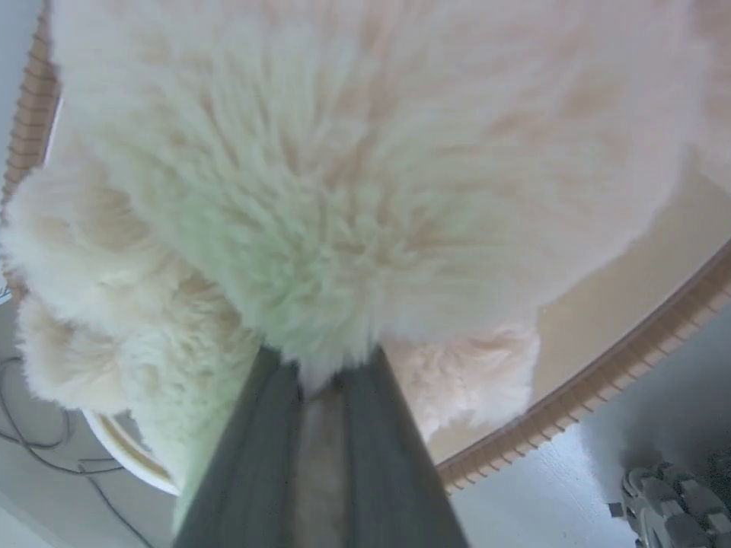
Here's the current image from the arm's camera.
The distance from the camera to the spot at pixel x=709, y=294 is 5 inches.
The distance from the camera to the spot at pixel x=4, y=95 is 7 inches.
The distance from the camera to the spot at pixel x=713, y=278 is 5 inches.
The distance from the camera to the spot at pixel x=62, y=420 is 17 inches.
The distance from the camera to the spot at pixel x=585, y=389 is 5 inches.
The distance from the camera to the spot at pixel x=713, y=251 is 5 inches.
